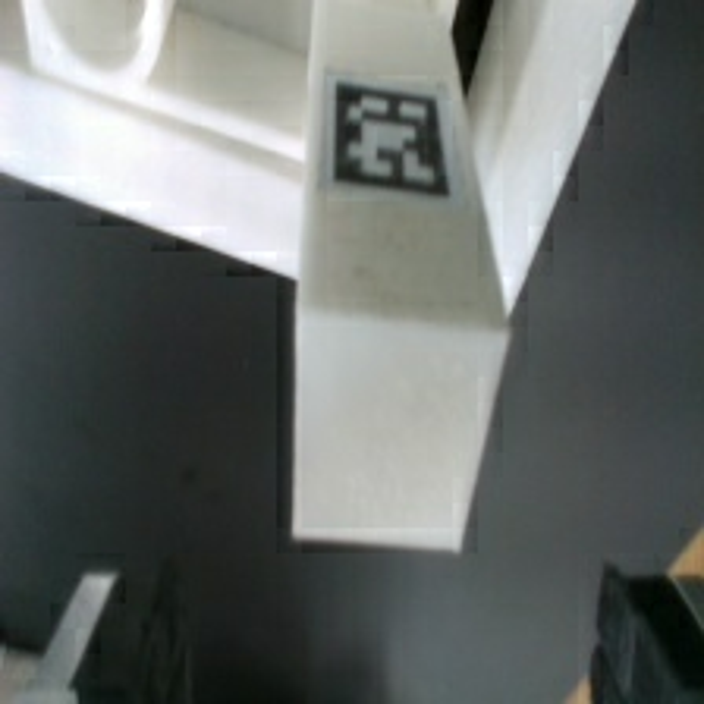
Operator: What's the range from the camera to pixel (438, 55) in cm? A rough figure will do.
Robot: 11cm
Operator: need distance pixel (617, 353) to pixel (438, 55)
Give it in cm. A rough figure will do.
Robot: 15cm
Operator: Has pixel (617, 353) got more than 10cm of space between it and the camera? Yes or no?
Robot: yes
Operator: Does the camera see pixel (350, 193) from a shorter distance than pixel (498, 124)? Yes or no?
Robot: yes
